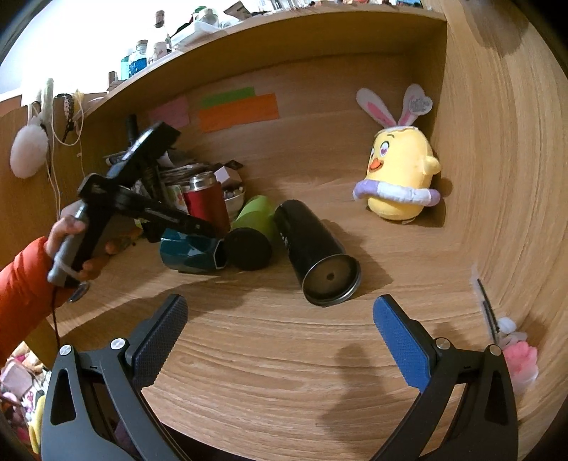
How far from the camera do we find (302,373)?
15.5cm

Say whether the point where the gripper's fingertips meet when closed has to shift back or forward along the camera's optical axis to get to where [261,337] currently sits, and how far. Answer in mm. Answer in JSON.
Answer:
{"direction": "forward", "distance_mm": 67}

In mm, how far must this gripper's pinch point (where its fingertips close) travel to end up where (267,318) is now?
104

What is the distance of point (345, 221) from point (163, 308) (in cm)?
37.3

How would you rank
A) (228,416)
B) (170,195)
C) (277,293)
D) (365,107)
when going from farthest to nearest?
(170,195)
(365,107)
(277,293)
(228,416)

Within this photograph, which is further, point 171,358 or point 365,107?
point 365,107

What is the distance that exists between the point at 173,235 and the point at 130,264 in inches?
6.78

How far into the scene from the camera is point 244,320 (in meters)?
0.219

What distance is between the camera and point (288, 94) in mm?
421

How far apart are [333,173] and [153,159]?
1.307 ft

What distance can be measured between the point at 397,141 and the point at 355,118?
0.151m

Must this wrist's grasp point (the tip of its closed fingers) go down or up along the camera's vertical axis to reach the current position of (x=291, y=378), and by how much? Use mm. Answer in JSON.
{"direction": "down", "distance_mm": 80}

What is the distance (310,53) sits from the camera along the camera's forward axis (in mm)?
323

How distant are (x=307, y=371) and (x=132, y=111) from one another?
703mm

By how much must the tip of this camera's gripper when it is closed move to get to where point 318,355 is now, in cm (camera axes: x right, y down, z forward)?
(3.3, 6.8, 4.0)

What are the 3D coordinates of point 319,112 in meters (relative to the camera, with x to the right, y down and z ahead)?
(0.089, -0.275, 0.428)

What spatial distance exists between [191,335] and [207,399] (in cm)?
8.2

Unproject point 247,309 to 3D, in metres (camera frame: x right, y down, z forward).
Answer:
(-0.036, 0.083, 0.235)

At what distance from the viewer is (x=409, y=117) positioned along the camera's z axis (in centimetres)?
32.0

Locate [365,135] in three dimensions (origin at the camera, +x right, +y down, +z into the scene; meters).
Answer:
(0.193, -0.225, 0.428)

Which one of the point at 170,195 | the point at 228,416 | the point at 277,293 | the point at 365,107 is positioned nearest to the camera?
the point at 228,416

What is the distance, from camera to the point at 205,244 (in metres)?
0.287

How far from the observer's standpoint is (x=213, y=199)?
360mm

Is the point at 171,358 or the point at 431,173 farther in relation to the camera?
the point at 431,173

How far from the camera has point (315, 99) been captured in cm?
41.5

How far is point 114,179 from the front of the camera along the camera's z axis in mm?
161

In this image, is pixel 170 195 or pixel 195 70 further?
pixel 170 195
